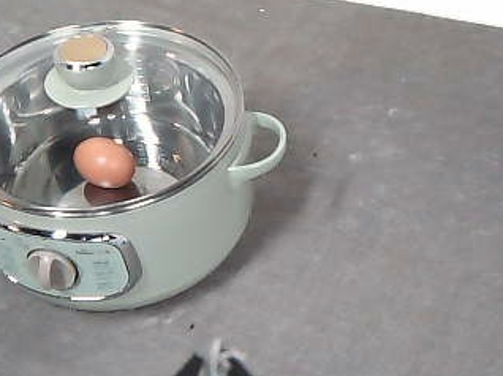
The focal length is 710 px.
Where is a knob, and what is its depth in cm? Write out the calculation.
Position in the image: (54, 270)
Endpoints: (32, 270), (76, 270)
Apparent size = 76 − 32 = 44 px
True size ≈ 3.3 cm
Depth = focal length × true size / apparent size = 710 × 3.3 / 44 = 53.2 cm
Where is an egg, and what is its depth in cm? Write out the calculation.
Position in the image: (103, 160)
Endpoints: (75, 162), (135, 162)
Apparent size = 135 − 75 = 60 px
True size ≈ 5.2 cm
Depth = focal length × true size / apparent size = 710 × 5.2 / 60 = 61.5 cm
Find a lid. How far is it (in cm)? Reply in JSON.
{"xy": [71, 81], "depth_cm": 53.7}
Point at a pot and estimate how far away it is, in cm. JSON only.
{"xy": [121, 92], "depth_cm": 54.2}
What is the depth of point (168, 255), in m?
0.547
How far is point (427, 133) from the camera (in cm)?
73.0
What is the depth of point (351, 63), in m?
0.813
